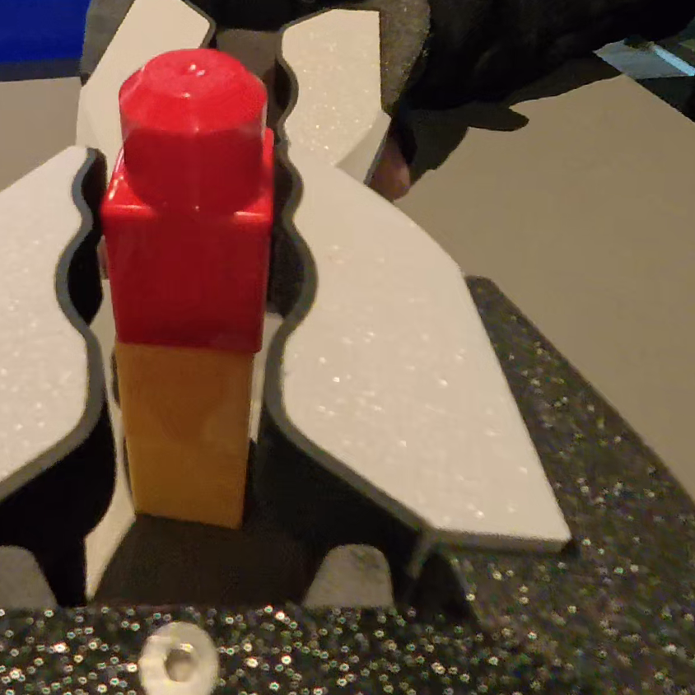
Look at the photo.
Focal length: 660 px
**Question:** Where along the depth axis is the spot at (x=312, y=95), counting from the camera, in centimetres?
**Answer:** I'd say 16.3 cm.

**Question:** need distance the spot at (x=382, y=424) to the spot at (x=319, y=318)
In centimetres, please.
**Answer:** Best guess: 1.8 cm.

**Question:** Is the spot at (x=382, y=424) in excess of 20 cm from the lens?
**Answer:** no

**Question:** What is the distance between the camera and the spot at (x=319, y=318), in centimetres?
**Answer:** Close to 9.1 cm.

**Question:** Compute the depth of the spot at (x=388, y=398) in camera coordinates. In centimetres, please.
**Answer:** About 8.3 cm.

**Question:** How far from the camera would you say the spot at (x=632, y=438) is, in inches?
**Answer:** Maybe 3.4 in.

